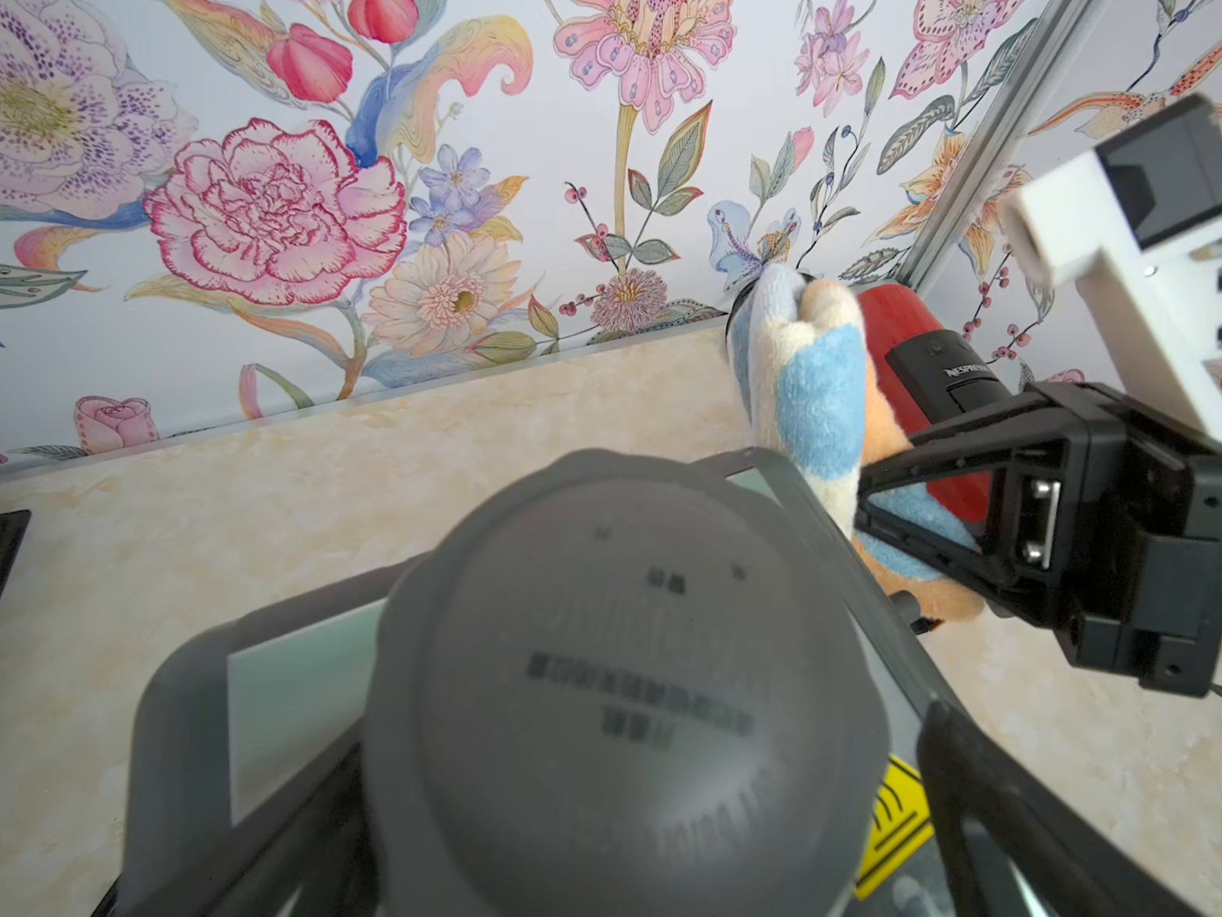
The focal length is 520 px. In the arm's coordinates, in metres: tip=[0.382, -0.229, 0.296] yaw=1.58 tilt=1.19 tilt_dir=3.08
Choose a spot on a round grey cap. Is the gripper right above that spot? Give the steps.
Round grey cap: at (619, 693)
Where the gripper would land: (666, 735)
Gap right in the image ≈ -0.012 m
Gap up in the image ≈ -0.006 m, ignoring height (the point only appears above the landing spot because of the viewpoint)
Image right, in the arm's axes = (cos(yaw), sin(yaw)) = (cos(1.58), sin(1.58)) = (-0.009, 1.000)
Image up, in the arm's axes = (-sin(yaw), cos(yaw)) = (-1.000, -0.009)
Move = gap right × image right + gap up × image up = -0.012 × (-0.009, 1.000) + (-0.006) × (-1.000, -0.009) = (0.006, -0.012) m
New position = tip + move = (0.382, -0.229) + (0.006, -0.012) = (0.388, -0.241) m
Length of the move = √(0.006² + (-0.012)²) = 0.013 m
Lined up (within 0.02 m)? 0.013 < 0.02, so yes
